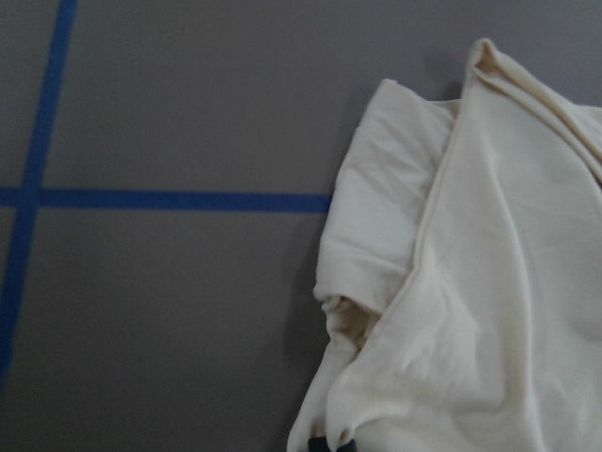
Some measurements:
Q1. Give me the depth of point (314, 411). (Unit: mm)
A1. 181 mm

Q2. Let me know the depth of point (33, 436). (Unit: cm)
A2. 18.6 cm

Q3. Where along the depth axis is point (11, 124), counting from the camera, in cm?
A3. 22.6 cm

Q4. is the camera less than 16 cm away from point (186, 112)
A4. No

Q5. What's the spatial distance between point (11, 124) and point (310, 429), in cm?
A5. 21.1 cm

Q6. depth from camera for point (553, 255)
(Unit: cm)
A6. 22.6 cm

